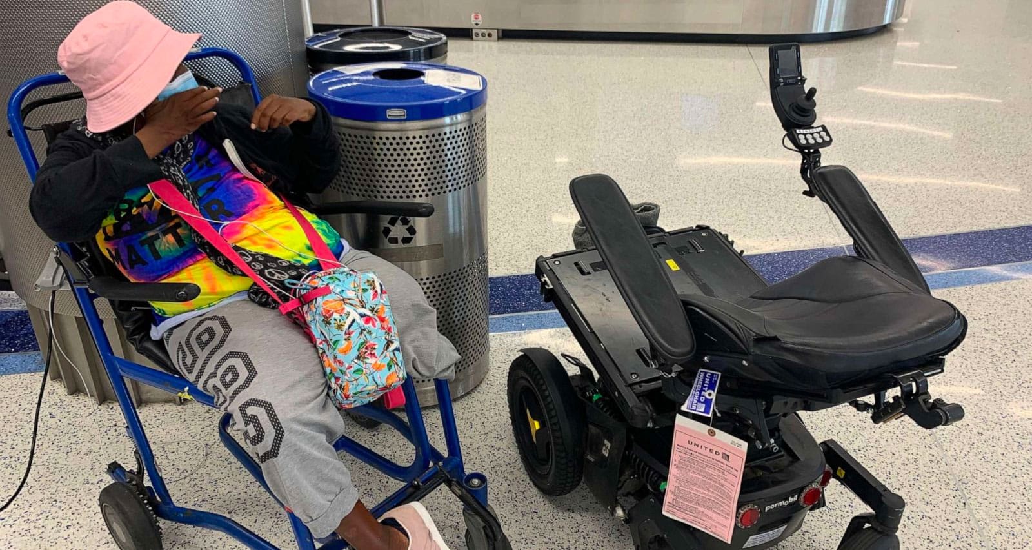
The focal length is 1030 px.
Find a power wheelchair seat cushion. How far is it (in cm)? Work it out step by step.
Position in the image: (831, 324)
Opposite edges: (694, 328), (965, 322)
Span in the image = √((965 - 694)² + (328 - 322)²) = 271 px
Physical span ≈ 49.3 cm
Depth = focal length × physical span / span in the image = 1030 × 49.3 / 271 = 187.4 cm
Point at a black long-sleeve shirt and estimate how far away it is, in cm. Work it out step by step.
Position in the image: (128, 166)
Opposite edges: (32, 191), (335, 142)
Span in the image = √((335 - 32)² + (191 - 142)²) = 307 px
Physical span ≈ 63.0 cm
Depth = focal length × physical span / span in the image = 1030 × 63.0 / 307 = 211.4 cm
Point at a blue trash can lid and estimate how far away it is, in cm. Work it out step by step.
Position in the image: (397, 92)
Opposite edges: (309, 92), (486, 90)
Span in the image = √((486 - 309)² + (92 - 90)²) = 177 px
Physical span ≈ 45.3 cm
Depth = focal length × physical span / span in the image = 1030 × 45.3 / 177 = 263.6 cm
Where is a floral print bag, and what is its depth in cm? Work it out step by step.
Position in the image: (327, 312)
Opposite edges: (162, 180), (404, 398)
Span in the image = √((404 - 162)² + (398 - 180)²) = 326 px
Physical span ≈ 67.6 cm
Depth = focal length × physical span / span in the image = 1030 × 67.6 / 326 = 213.6 cm
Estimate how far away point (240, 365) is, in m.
2.097
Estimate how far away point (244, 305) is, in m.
2.247
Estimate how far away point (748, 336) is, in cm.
181.8
